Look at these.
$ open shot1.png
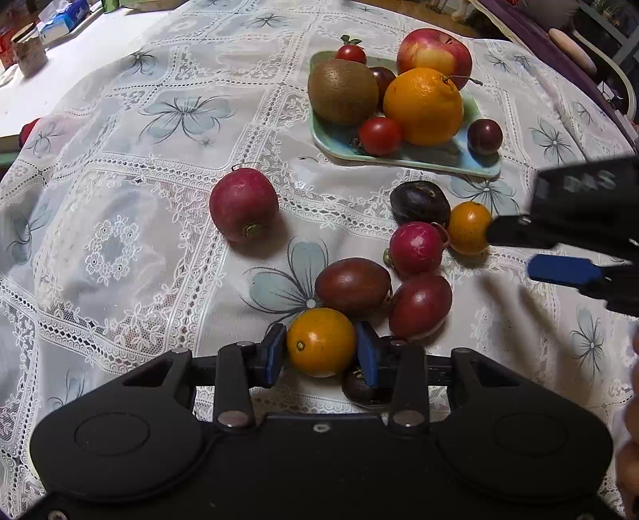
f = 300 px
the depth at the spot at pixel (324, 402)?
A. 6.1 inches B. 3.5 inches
A.

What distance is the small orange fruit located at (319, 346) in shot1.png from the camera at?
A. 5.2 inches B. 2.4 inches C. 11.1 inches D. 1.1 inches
A.

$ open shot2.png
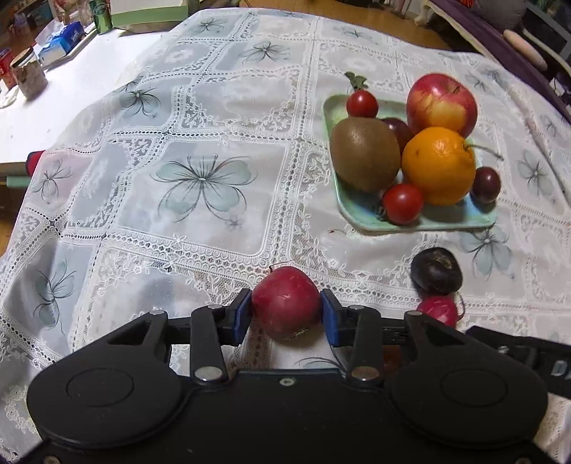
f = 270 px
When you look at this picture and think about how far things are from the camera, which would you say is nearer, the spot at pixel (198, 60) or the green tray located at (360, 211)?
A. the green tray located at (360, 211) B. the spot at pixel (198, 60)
A.

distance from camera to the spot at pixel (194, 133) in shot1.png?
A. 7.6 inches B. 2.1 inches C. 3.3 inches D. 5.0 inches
A.

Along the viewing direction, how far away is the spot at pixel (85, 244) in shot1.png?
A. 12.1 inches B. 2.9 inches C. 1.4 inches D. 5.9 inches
D.

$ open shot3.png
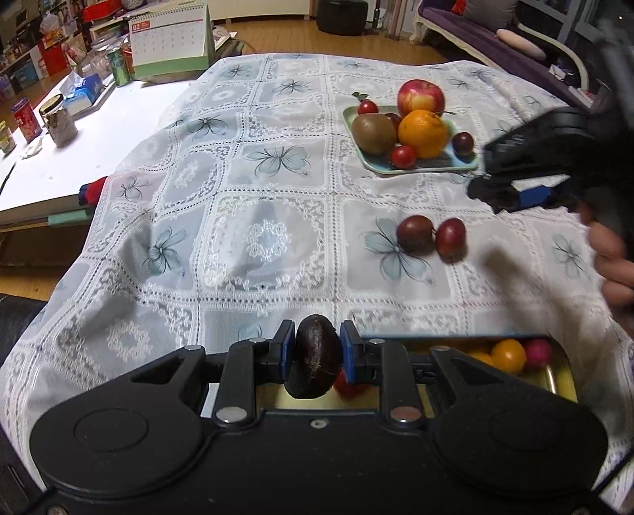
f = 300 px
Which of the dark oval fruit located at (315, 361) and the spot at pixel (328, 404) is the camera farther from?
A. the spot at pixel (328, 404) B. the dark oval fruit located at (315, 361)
A.

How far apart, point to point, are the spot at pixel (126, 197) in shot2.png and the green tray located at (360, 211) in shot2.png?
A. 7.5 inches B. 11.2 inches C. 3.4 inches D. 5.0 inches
A.

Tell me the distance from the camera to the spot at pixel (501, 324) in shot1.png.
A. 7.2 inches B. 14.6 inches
A.

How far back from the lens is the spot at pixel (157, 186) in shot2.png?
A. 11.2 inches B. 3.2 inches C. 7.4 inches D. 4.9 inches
C.

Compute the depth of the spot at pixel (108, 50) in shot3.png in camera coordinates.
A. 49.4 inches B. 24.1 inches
B.

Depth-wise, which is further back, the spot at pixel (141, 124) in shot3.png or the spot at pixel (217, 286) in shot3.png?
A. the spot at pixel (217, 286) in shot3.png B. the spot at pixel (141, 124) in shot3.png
B.

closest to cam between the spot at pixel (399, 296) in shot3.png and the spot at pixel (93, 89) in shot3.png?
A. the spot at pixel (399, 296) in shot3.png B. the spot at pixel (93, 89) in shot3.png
A.

